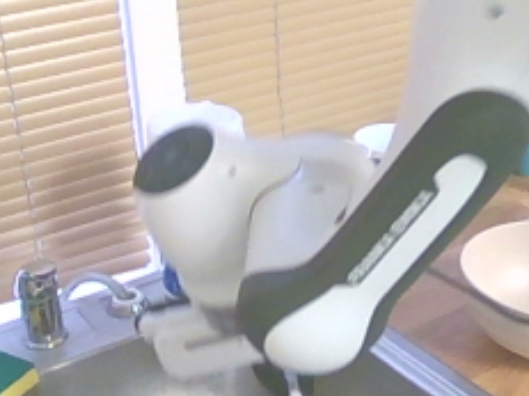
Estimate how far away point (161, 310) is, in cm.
78.1
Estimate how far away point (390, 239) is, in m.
0.537
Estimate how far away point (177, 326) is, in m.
0.775
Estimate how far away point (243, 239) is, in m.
0.678
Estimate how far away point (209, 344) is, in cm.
79.5
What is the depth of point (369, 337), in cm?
59.6
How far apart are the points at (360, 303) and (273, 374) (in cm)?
29.8
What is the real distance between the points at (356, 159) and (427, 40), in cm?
16.7
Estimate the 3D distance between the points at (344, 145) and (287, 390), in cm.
30.9
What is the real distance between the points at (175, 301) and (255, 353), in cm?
9.4
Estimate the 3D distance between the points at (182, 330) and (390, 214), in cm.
30.8
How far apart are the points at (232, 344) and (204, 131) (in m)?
0.230
